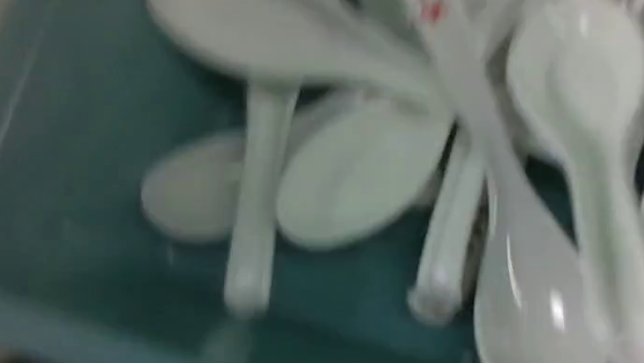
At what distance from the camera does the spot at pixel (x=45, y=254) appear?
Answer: About 24cm
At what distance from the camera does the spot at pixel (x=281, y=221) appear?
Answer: About 27cm
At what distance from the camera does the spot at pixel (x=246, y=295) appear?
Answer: About 26cm
